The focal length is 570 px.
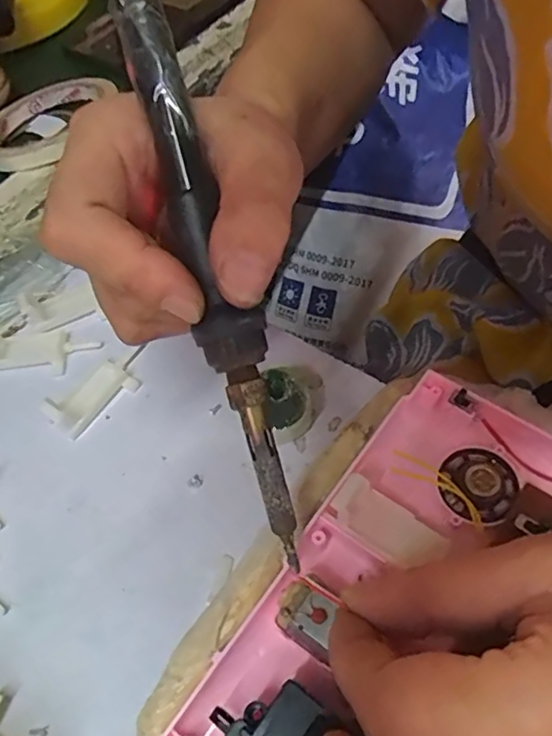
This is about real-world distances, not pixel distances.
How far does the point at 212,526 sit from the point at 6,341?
152 mm

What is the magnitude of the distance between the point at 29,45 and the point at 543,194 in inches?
17.40

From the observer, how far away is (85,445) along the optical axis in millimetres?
269

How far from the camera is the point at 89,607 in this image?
0.225 meters

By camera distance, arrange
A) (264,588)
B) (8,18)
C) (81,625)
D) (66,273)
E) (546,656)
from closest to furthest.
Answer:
1. (546,656)
2. (264,588)
3. (81,625)
4. (66,273)
5. (8,18)

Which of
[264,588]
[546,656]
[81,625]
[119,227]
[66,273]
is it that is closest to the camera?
[546,656]

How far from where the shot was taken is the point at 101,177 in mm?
161

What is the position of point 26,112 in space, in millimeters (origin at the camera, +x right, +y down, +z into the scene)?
(-177, -181, 414)

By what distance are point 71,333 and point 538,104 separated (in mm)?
237

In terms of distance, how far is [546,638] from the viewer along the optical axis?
0.114 meters

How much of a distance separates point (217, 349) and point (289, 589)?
0.265ft

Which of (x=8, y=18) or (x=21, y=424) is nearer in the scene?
(x=21, y=424)

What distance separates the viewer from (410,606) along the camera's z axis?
0.153 m

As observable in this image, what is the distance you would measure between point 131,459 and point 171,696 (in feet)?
0.373

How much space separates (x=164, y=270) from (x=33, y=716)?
17.3 cm

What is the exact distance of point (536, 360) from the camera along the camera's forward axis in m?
0.318

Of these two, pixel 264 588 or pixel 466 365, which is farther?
pixel 466 365

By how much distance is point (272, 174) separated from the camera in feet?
0.556

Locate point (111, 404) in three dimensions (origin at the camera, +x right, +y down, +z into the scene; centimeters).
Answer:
(-8.1, 1.8, 27.8)

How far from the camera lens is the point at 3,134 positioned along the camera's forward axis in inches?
15.86

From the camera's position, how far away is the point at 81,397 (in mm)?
278

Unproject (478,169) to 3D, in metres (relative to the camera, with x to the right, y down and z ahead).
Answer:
(0.130, -0.127, 0.375)

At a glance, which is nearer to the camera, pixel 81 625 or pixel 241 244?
pixel 241 244
